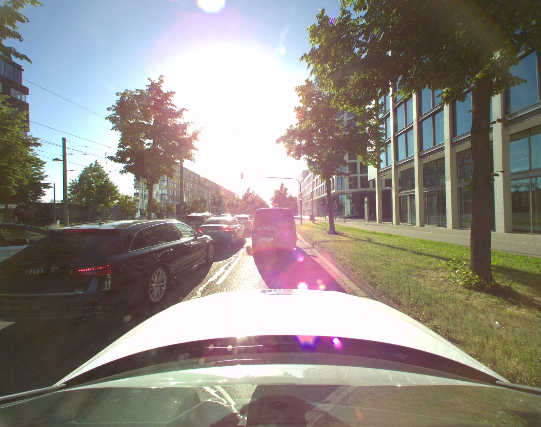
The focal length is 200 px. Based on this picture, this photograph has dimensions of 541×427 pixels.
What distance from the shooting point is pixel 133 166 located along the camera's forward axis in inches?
506

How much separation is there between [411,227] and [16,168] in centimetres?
3251

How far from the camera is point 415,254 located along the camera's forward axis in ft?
22.0

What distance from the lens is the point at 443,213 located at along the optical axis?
65.7 ft

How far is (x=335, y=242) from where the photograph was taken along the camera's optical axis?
949 cm

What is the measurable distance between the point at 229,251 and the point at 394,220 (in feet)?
76.9

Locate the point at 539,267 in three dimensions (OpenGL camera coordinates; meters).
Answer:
(6.75, -1.38, -5.15)

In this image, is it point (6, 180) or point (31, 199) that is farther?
point (31, 199)

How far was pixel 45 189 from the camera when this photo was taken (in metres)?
25.7

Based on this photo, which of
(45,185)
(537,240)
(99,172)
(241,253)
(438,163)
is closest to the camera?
(241,253)

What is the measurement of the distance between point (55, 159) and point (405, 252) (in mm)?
28577

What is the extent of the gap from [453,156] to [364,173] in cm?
3194

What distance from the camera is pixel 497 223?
1326 centimetres

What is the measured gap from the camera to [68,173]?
19271 mm

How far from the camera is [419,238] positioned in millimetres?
12010

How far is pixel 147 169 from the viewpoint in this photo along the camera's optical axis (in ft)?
39.1

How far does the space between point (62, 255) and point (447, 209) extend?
22525 millimetres

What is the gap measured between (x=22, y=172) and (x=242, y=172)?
16.9m

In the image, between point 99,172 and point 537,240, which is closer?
point 537,240

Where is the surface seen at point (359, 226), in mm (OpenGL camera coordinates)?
(9771, -1645, -23295)

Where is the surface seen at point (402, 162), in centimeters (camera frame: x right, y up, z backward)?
(1472, 568, -2324)

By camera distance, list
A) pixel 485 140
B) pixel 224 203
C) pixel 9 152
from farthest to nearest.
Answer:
pixel 224 203
pixel 9 152
pixel 485 140

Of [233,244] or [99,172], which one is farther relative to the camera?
[99,172]
